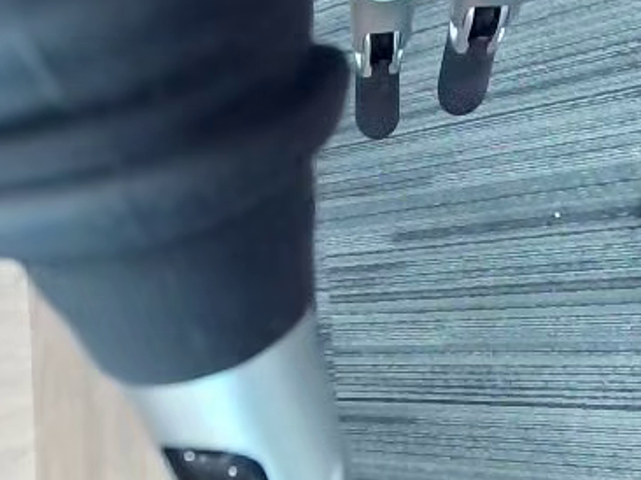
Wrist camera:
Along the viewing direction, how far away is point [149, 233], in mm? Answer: 58 mm
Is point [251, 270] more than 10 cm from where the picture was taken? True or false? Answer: False
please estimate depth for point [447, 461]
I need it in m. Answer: 0.604 m
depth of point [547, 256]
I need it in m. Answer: 0.574 m
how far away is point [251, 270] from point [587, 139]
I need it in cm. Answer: 58.1 cm
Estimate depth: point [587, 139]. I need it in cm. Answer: 56.4 cm
